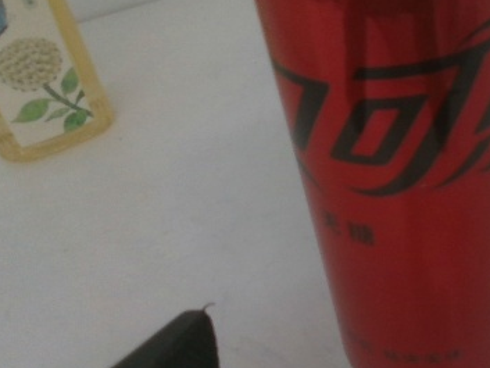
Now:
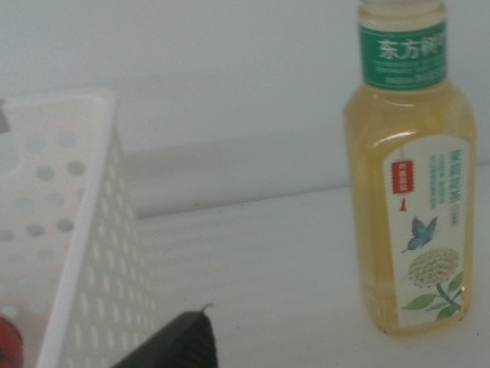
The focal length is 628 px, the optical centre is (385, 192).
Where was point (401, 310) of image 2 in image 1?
[13, 124]
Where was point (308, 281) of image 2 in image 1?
out of view
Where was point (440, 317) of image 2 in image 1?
[69, 127]
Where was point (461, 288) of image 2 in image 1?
[82, 88]
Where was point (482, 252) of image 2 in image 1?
[148, 76]
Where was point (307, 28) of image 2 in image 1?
out of view
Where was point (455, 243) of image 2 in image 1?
[46, 30]
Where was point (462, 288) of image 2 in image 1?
[84, 89]
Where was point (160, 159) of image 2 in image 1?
out of view
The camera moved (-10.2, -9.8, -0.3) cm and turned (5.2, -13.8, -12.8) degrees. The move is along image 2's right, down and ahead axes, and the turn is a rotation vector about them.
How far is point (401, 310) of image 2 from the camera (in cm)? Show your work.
Same point in image 1: (13, 124)
Lens distortion: small
With the camera's turn undone = (13, 124) rotated by (-5.2, 13.8, 12.8) degrees = (211, 129)
Parallax in x = 211 - 401 = -190 px
Pixels from centre = 211 - 385 = -174 px
Depth = (focal length * move right - pixels from centre * move ahead) / parallax = (628 * (-10.2) - (-174) * (-0.3)) / (-190) = (-6405.6 - 52.2) / (-190) = -6457.8 / (-190) = 34.0 cm
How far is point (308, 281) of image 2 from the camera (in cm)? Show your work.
Same point in image 1: out of view, so can't triangulate
Depth by eye ≈ 41.4 cm
